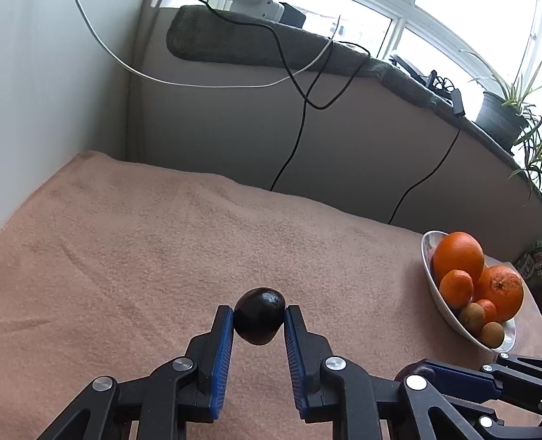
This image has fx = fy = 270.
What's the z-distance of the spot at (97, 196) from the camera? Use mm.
About 211 mm.
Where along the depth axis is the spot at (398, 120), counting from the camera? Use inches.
15.1 in, roughly.
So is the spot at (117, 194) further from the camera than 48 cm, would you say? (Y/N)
N
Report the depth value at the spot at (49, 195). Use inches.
Approximately 7.4 in.
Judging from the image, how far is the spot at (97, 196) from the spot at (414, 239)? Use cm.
Somewhere around 38.2 cm.
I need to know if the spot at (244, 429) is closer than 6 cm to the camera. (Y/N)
N
